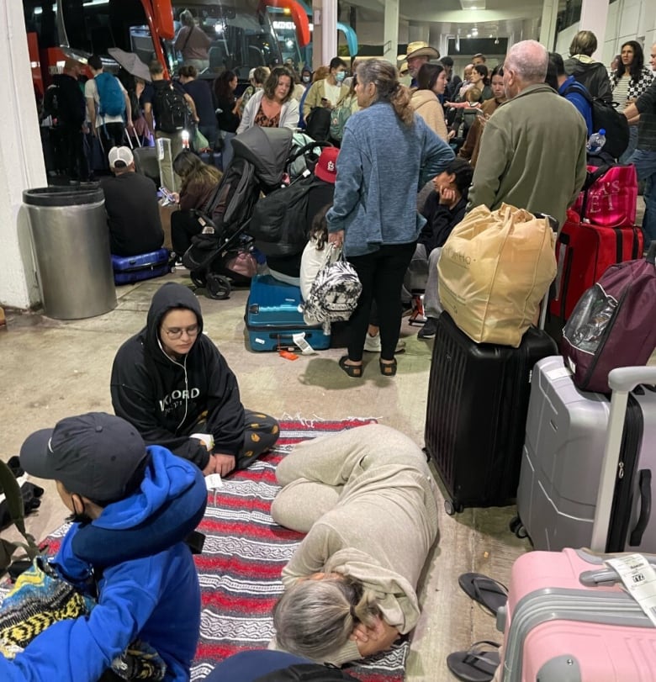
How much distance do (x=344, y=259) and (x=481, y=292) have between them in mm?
1396

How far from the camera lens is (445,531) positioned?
256cm

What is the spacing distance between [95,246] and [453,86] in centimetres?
803

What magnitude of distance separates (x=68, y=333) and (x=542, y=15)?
12731 mm

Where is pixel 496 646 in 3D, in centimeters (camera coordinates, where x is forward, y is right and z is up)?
(199, 51, -93)

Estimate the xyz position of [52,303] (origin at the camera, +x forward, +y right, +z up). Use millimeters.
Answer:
(4902, -2068, 278)

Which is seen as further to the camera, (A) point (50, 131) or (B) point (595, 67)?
(A) point (50, 131)

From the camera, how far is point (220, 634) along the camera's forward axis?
2086 millimetres

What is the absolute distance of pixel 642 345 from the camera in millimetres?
2002

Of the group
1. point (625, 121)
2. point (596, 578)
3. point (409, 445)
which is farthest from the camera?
point (625, 121)

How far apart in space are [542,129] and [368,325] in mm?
1526

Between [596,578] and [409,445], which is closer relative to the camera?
[596,578]

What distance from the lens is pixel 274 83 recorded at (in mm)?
6168

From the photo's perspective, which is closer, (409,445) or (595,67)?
(409,445)

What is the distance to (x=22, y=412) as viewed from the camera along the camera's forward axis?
3488 millimetres

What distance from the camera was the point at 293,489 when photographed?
2592mm

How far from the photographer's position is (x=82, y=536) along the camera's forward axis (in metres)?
1.45

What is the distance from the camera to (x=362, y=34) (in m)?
13.7

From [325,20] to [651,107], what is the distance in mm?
6754

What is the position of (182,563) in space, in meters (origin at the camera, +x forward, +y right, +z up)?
(1.61, -0.36, -0.55)

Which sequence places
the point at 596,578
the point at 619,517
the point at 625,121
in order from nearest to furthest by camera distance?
the point at 596,578, the point at 619,517, the point at 625,121

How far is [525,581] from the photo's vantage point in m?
1.42

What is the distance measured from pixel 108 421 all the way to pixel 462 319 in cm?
146
